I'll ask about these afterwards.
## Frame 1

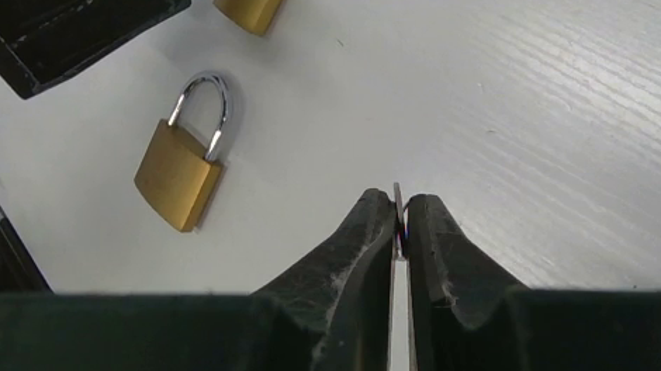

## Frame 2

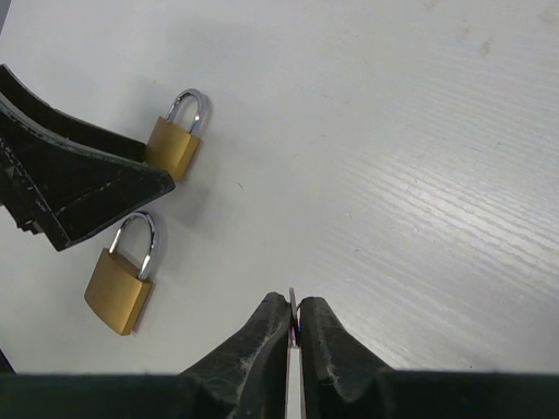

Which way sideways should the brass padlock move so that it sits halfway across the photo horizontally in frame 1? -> right
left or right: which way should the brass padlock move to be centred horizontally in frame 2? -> right
